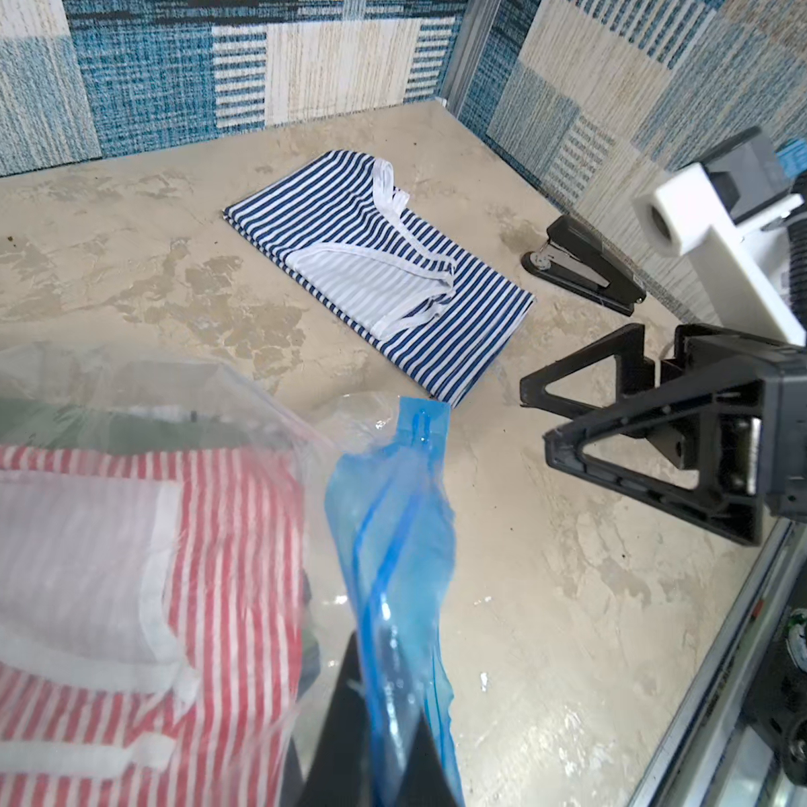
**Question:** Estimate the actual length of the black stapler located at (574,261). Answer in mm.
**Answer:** 128 millimetres

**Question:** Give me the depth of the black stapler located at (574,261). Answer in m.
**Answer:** 0.553 metres

